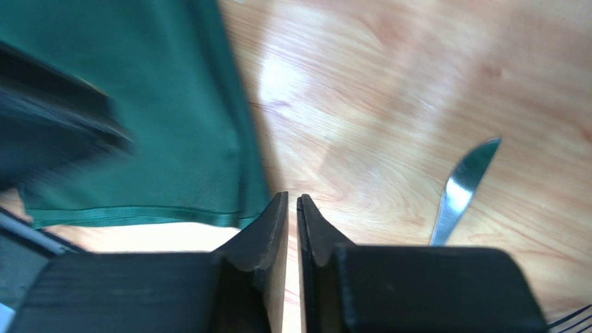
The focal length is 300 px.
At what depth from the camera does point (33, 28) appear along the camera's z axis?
0.191 meters

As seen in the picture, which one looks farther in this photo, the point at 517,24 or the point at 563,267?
the point at 563,267

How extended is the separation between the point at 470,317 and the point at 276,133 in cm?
15.8

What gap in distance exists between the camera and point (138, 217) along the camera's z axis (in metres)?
0.242

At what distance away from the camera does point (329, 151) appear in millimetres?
177

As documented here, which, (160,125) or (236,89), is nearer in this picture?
(236,89)

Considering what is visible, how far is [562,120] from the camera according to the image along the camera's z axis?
139mm

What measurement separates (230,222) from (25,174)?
0.422 ft

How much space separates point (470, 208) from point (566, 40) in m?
0.090

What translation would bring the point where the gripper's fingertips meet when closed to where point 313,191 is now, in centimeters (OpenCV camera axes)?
(1.4, 0.0, 4.2)

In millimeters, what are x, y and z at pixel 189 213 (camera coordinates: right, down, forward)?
(-77, 36, 224)

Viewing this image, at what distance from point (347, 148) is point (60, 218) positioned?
0.867ft

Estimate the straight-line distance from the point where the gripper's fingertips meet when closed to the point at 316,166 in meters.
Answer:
0.041

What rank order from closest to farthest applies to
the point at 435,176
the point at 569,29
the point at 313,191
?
the point at 569,29, the point at 435,176, the point at 313,191

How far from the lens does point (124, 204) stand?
241 millimetres

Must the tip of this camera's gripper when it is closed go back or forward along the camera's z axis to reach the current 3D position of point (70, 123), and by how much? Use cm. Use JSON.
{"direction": "back", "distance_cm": 4.8}

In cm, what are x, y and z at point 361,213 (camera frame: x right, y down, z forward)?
(4.4, 3.0, 18.8)

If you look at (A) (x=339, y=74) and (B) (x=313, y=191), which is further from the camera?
(B) (x=313, y=191)

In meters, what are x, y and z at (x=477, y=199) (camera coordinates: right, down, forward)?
(0.103, 0.019, 0.165)

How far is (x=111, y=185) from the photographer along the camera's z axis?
0.773 feet

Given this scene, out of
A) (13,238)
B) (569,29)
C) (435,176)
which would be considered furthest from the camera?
(13,238)

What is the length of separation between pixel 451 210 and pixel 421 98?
0.222 feet

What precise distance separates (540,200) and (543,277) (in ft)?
0.172

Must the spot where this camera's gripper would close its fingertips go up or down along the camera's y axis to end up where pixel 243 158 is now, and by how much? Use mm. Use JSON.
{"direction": "up", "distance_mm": 22}

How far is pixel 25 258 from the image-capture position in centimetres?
31.5

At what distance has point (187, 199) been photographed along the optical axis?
219 mm

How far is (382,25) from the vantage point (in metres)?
0.144
